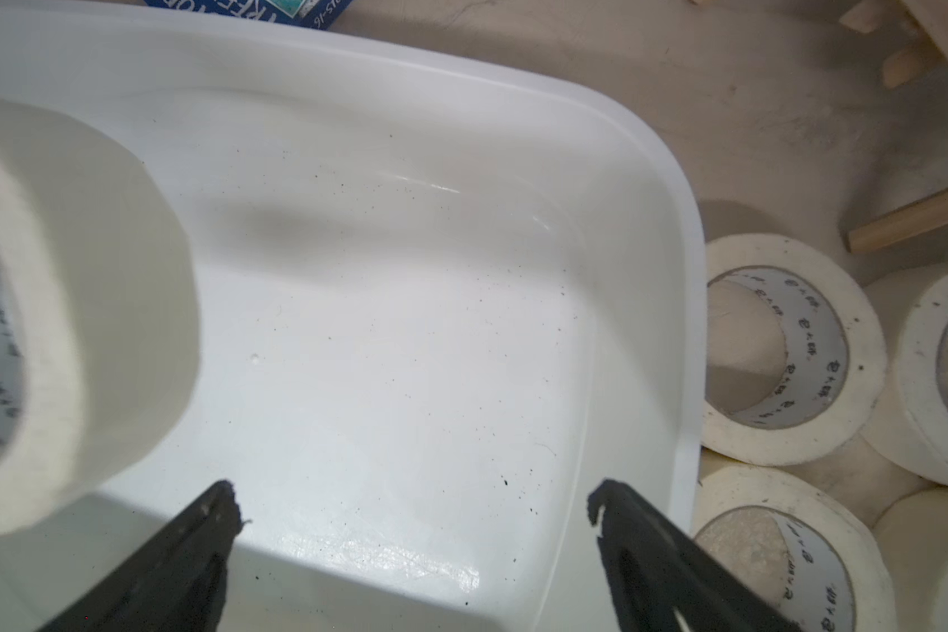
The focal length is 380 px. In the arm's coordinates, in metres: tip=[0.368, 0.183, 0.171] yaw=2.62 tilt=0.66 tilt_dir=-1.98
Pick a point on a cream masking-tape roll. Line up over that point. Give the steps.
Cream masking-tape roll: pixel (819, 537)
Where the gripper would land: (441, 424)
Error right in the image ≈ 0.193 m
Error up in the image ≈ -0.045 m
Image right, in the arm's axes = (cos(yaw), sin(yaw)) = (cos(2.62), sin(2.62)) = (-0.867, 0.498)
Image up, in the arm's axes = (-sin(yaw), cos(yaw)) = (-0.498, -0.867)
Move = error right × image right + error up × image up = 0.193 × (-0.867, 0.498) + (-0.045) × (-0.498, -0.867) = (-0.145, 0.135) m
Target = tip + move = (0.368, 0.183) + (-0.145, 0.135) = (0.223, 0.318) m
Length of the move = √((-0.145)² + 0.135²) = 0.198 m
Lined up already (within 0.02 m)? 0.198 ≥ 0.02, so no
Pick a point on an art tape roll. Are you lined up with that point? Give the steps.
Art tape roll: pixel (815, 409)
Where the gripper would land: (441, 424)
Error right in the image ≈ 0.197 m
Error up in the image ≈ 0.015 m
Image right, in the arm's axes = (cos(yaw), sin(yaw)) = (cos(2.62), sin(2.62)) = (-0.867, 0.498)
Image up, in the arm's axes = (-sin(yaw), cos(yaw)) = (-0.498, -0.867)
Move = error right × image right + error up × image up = 0.197 × (-0.867, 0.498) + 0.015 × (-0.498, -0.867) = (-0.178, 0.085) m
Target = tip + move = (0.368, 0.183) + (-0.178, 0.085) = (0.190, 0.268) m
Length of the move = √((-0.178)² + 0.085²) = 0.197 m
Lined up (within 0.02 m)? 0.197 ≥ 0.02, so no
